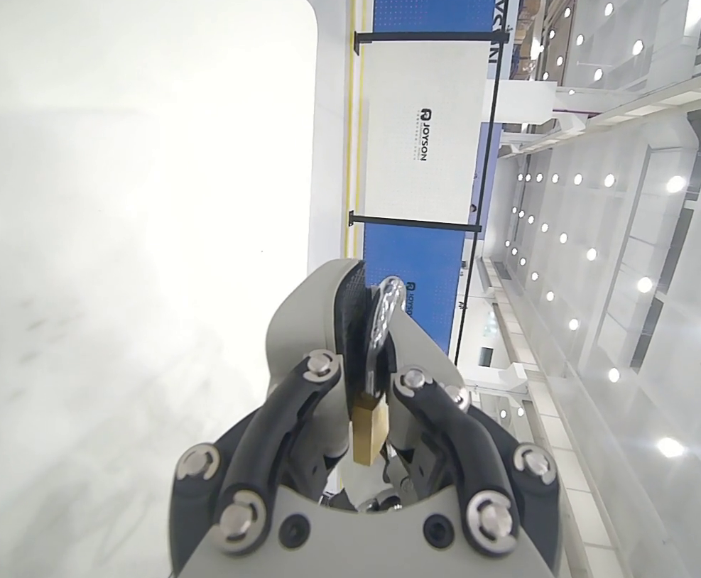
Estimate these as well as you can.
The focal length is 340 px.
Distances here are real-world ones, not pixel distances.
Between the spot at pixel (221, 202) and the spot at pixel (393, 64), the distance is 289 cm.
The spot at pixel (420, 12) and the spot at pixel (590, 569) differ in depth, and the closer of them is the spot at pixel (420, 12).
Measured from the camera, the closer of the spot at pixel (393, 64) and the spot at pixel (606, 525) is the spot at pixel (393, 64).
In camera coordinates, the spot at pixel (601, 173) has a depth of 994 cm.
Between the spot at pixel (221, 202) and the spot at pixel (618, 395), the greater distance from the camera belongs to the spot at pixel (618, 395).
Straight-line distance, the spot at pixel (618, 395) to the spot at pixel (420, 12): 1009 cm.
